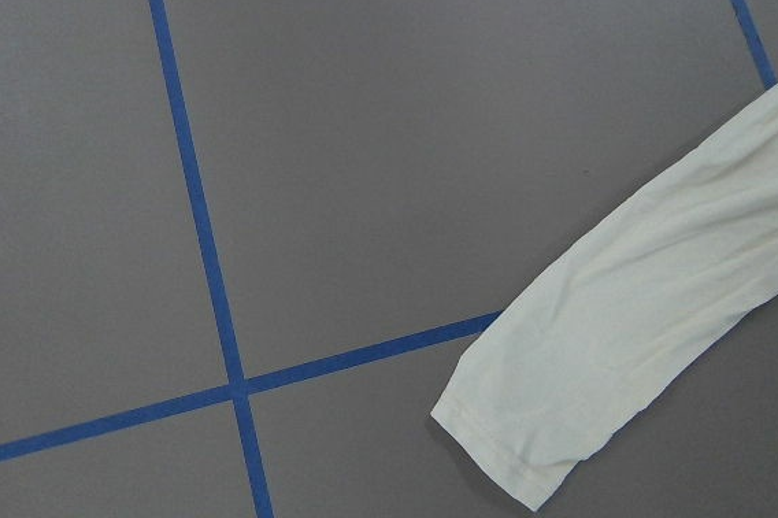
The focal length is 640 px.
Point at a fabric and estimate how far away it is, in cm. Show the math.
Position in the image: (712, 237)
Edges: (613, 212), (720, 336)
Apparent size = sqrt((720 - 613)^2 + (336 - 212)^2) = 164 px
True size ≈ 10.3 cm
Depth = focal length * true size / apparent size = 640 * 10.3 / 164 = 40.2 cm
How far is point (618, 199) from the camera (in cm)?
42.6
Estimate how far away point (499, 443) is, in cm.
38.9
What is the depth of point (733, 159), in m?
0.42
